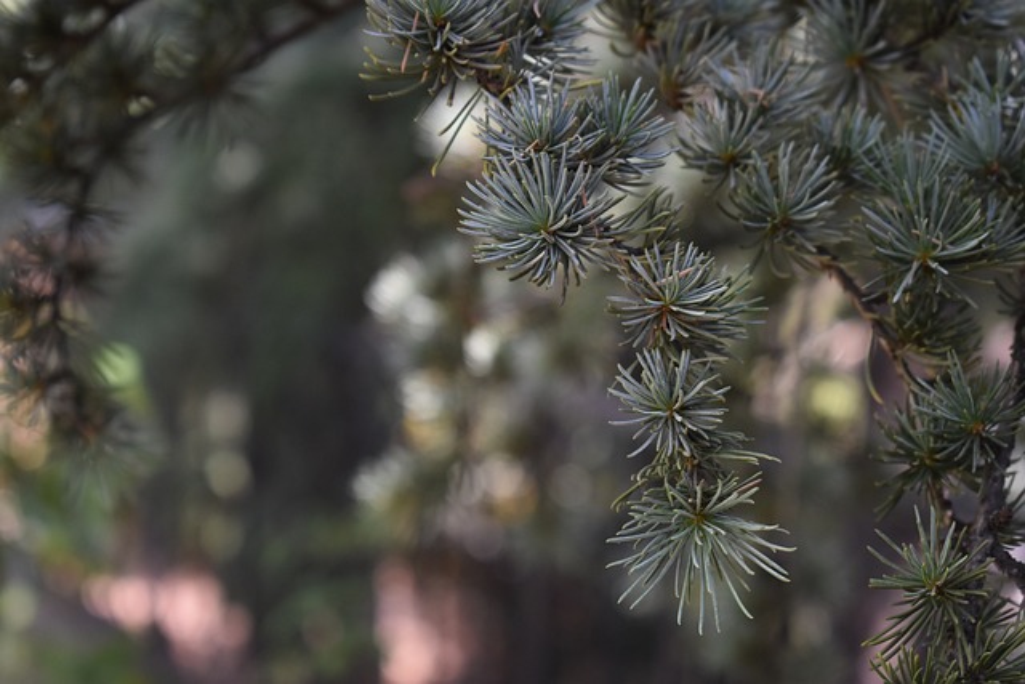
Compute the norm of the vector from the point at 683,7 to the hanging sprig located at 697,543. Tell me briefly.
Answer:
approx 185 mm
For this image, determine the depth of the hanging sprig located at 697,543. Answer in a sentence.
Answer:
I'd say 383 mm.
What's the 3D distance the point at 772,220 to the point at 564,50? Tell me briefly.
Answer:
Somewhere around 77 mm.
What's the camera's distance to the point at 772,220? Tell me briefly.
Answer:
About 438 mm from the camera.
how far away is the point at 564,50 from the camera in this shot
Answer in a sentence.
Answer:
It's 451 mm away.
Tell me how far into the scene the point at 492,80 sits, measured from the camera. Tell me briefly.
Answer:
426 mm or so.
I want to know how far the point at 683,7 is from the camera. Tell me briefly.
Answer:
Around 488 mm.
